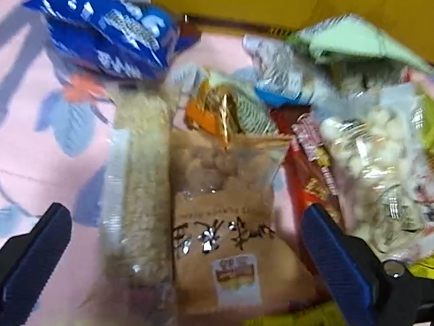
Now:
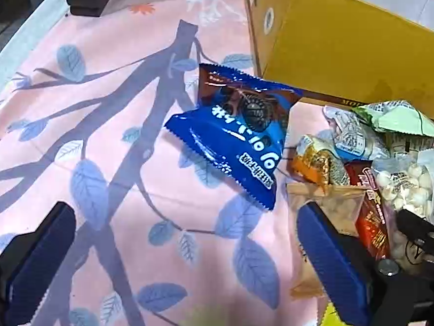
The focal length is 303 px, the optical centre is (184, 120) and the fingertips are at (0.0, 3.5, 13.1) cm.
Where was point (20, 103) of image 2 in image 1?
out of view
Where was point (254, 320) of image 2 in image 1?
out of view
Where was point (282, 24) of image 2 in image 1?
out of view
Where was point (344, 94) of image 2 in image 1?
[270, 19]
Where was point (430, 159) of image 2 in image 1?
[399, 99]
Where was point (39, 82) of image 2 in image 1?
out of view
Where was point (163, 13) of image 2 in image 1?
out of view
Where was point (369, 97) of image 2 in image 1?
[306, 21]
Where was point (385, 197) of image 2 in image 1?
[336, 156]
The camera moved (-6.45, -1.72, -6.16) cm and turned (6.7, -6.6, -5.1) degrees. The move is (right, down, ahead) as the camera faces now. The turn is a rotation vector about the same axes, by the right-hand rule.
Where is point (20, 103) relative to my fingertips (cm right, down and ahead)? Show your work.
Match in image 1: out of view, so can't triangulate
Estimated depth ~ 23.4 cm
Right of the camera ~ -14.2 cm
Down from the camera ~ -1.5 cm
From the fingertips = (right, down, depth) - fingertips = (-14.2, -1.5, 23.4) - (0.0, 3.5, 13.1) = (-14.2, -5.0, 10.3) cm
Between the fingers? no
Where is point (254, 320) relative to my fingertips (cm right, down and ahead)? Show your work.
Match in image 1: out of view, so can't triangulate
Estimated depth ~ 15.9 cm
Right of the camera ~ 4.5 cm
Down from the camera ~ 12.7 cm
From the fingertips = (right, down, depth) - fingertips = (4.5, 12.7, 15.9) - (0.0, 3.5, 13.1) = (4.5, 9.2, 2.8) cm
Between the fingers? no
